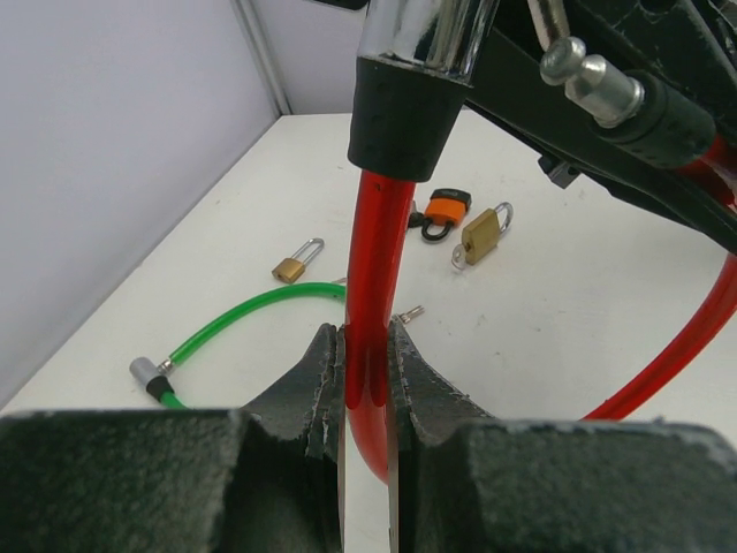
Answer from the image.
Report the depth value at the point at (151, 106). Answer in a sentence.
The point at (151, 106) has a depth from the camera of 63.6 centimeters.
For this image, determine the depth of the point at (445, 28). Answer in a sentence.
Measured from the camera, the point at (445, 28) is 8.2 centimeters away.
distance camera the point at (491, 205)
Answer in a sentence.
The distance between the camera and the point at (491, 205) comes out to 52.8 centimeters.
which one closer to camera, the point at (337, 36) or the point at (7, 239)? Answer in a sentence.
In the comparison between the point at (337, 36) and the point at (7, 239), the closer to the camera is the point at (7, 239).
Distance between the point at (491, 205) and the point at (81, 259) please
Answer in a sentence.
As the crow flies, the point at (491, 205) to the point at (81, 259) is 51.4 centimeters.
